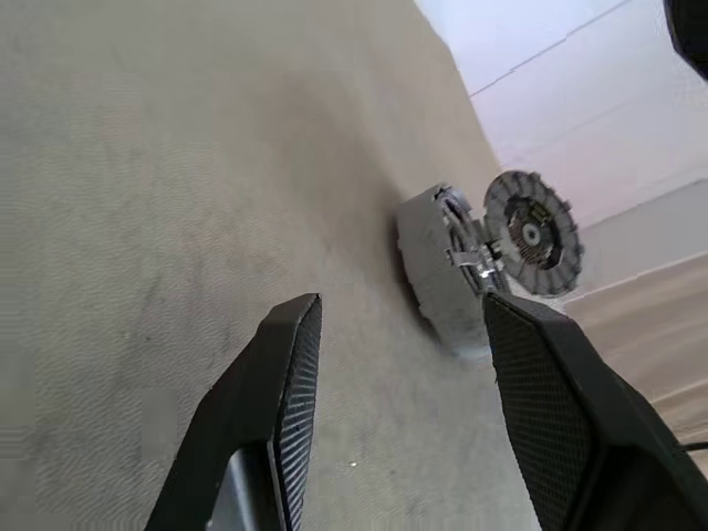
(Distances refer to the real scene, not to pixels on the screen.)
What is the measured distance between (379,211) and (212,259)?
0.401 ft

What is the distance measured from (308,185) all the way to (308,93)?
0.205 feet

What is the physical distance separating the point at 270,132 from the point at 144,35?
0.056 m

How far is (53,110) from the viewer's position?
0.109 meters

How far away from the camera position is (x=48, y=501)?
7.7 cm

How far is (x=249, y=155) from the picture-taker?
16.5 cm

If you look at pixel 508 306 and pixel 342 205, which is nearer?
pixel 508 306

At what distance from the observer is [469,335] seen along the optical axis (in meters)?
0.222

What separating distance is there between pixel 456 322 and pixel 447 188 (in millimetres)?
75

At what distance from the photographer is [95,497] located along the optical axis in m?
0.083

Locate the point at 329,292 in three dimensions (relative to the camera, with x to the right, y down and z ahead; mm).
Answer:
(-12, 9, 172)

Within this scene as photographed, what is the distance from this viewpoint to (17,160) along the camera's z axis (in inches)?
3.82

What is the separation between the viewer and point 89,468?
0.084 metres

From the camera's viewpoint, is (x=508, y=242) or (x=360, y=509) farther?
(x=508, y=242)

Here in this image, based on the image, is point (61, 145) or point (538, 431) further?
point (61, 145)

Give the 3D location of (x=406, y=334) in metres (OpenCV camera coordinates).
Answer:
(0.022, 0.031, 0.209)

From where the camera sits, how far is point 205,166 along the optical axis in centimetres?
14.4

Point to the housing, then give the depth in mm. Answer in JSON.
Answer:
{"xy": [439, 272], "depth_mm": 219}
